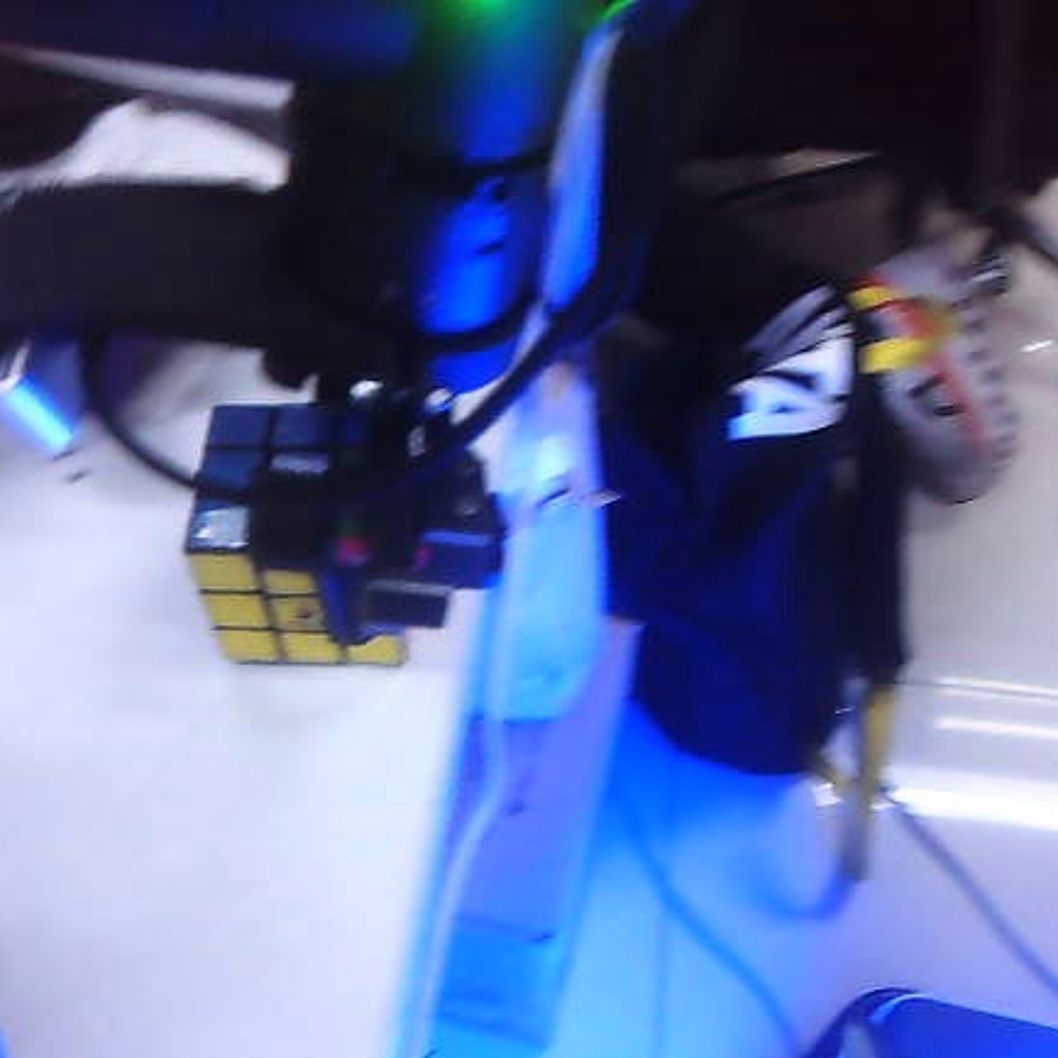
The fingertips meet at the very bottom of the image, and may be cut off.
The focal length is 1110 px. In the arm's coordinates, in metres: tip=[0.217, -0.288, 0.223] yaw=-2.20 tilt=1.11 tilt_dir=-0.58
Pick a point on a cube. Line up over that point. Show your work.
Cube: at (233, 575)
Going straight down, the gripper lands: below the picture
Gap right in the picture ≈ -0.088 m
Gap up in the picture ≈ 0.155 m
Picture right, in the arm's axes = (cos(yaw), sin(yaw)) = (cos(-2.20), sin(-2.20)) = (-0.589, -0.808)
Picture up, in the arm's axes = (-sin(yaw), cos(yaw)) = (0.808, -0.589)
Move = gap right × picture right + gap up × picture up = -0.088 × (-0.589, -0.808) + 0.155 × (0.808, -0.589) = (0.177, -0.020) m
New position = tip + move = (0.217, -0.288) + (0.177, -0.020) = (0.394, -0.308) m
Distance to move = √(0.177² + (-0.020)²) = 0.178 m
Lined up before the move (within 0.02 m)? 0.178 ≥ 0.02, so no
